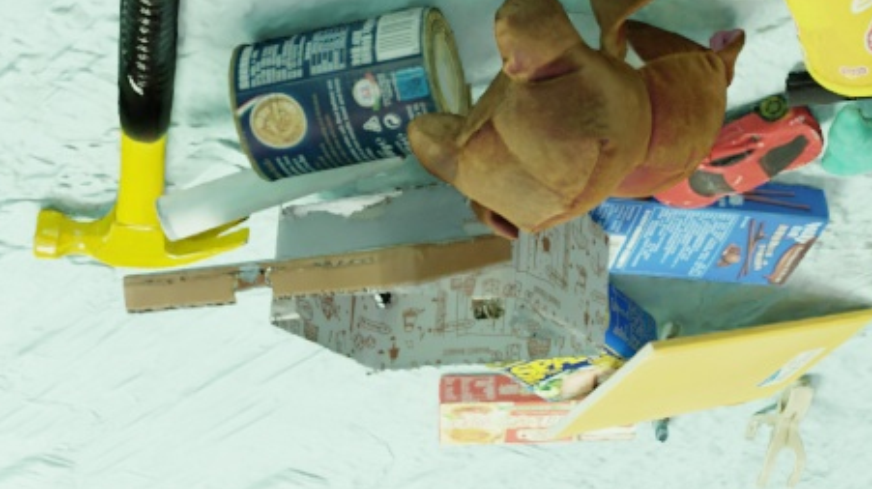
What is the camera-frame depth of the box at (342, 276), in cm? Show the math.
Edges: (124, 292), (608, 267)
Physical size across the line of sight ≈ 27.3 cm
Apparent size = sqrt((608 - 124)^2 + (292 - 267)^2) = 485 px
Focal length ≈ 1770 px
Distance = focal length * physical size / apparent size = 1770 * 27.3 / 485 = 99.6 cm
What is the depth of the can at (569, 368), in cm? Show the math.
Edges: (529, 392), (640, 305)
Physical size across the line of sight ≈ 9.7 cm
Apparent size = sqrt((640 - 529)^2 + (392 - 305)^2) = 141 px
Distance = focal length * physical size / apparent size = 1770 * 9.7 / 141 = 121.8 cm
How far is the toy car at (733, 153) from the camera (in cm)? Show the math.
Edges: (654, 197), (819, 120)
Physical size across the line of sight ≈ 10.6 cm
Apparent size = sqrt((819 - 654)^2 + (197 - 120)^2) = 182 px
Distance = focal length * physical size / apparent size = 1770 * 10.6 / 182 = 103.1 cm
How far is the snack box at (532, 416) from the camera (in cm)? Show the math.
Edges: (437, 428), (632, 429)
Physical size across the line of sight ≈ 14.8 cm
Apparent size = sqrt((632 - 437)^2 + (429 - 428)^2) = 195 px
Distance = focal length * physical size / apparent size = 1770 * 14.8 / 195 = 134.3 cm
